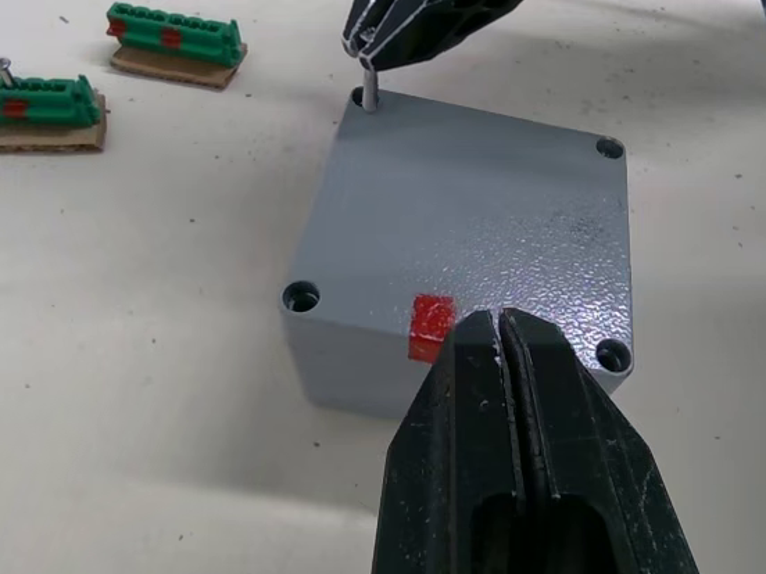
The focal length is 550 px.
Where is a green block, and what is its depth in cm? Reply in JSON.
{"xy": [146, 28], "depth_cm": 20.5}
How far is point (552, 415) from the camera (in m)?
0.066
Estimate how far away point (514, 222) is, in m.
0.131
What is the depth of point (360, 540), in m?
0.141
